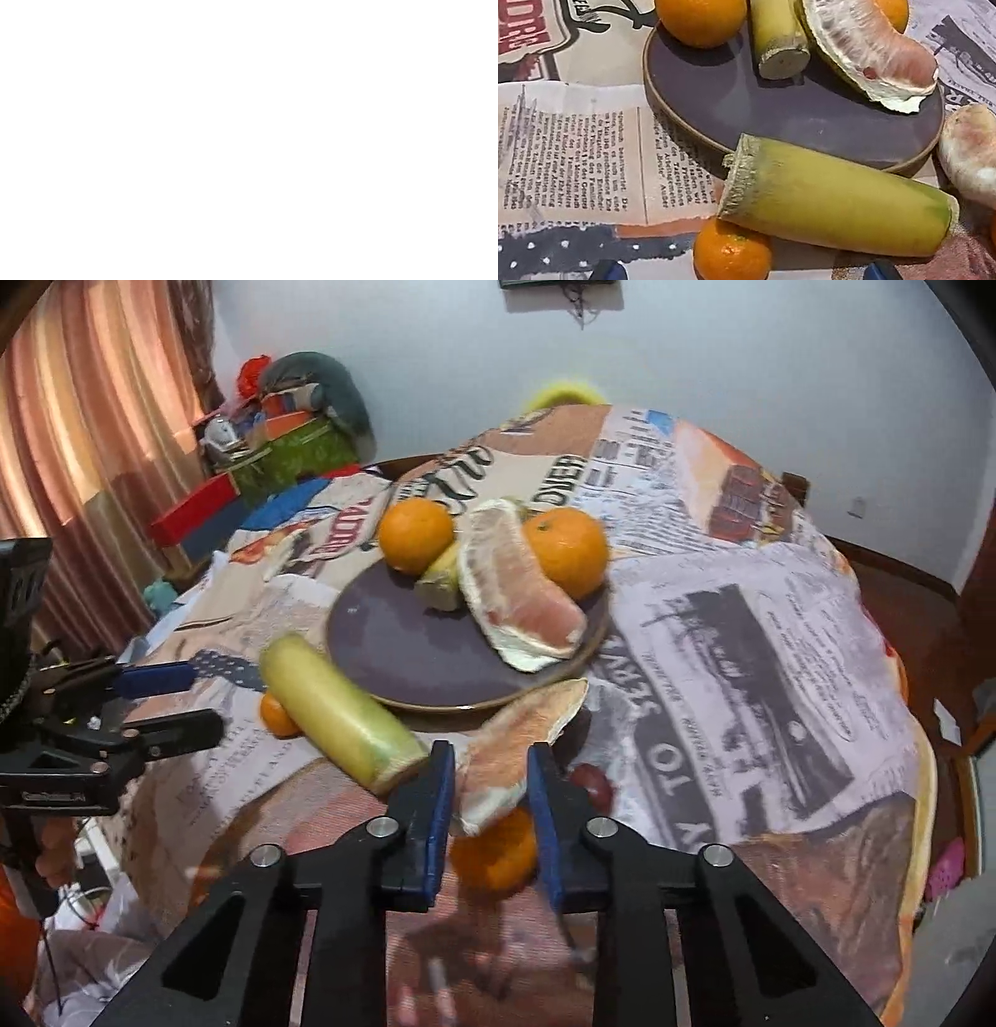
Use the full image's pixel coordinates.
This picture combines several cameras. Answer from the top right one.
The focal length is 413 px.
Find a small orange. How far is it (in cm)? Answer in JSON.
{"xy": [731, 258], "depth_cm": 16.0}
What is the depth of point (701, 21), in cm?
23.8
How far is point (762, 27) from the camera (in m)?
0.249
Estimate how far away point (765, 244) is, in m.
0.165
